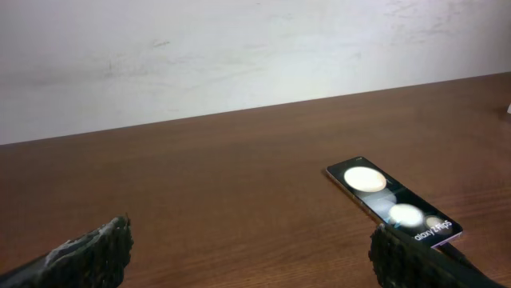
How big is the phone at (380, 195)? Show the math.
Real size ~ 16.6 cm
Edges: (336, 164), (447, 242)
Size in pixels = sqrt((447 - 336)**2 + (242 - 164)**2) = 136 px
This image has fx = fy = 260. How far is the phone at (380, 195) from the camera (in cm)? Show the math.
Depth = focal length * real size / size in pixels = 260 * 16.6 / 136 = 31.7 cm
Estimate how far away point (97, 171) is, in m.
0.446
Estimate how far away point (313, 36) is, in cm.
57.7
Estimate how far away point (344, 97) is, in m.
0.655
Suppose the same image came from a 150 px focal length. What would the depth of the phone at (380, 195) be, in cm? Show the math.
Depth = focal length * real size / size in pixels = 150 * 16.6 / 136 = 18.3 cm
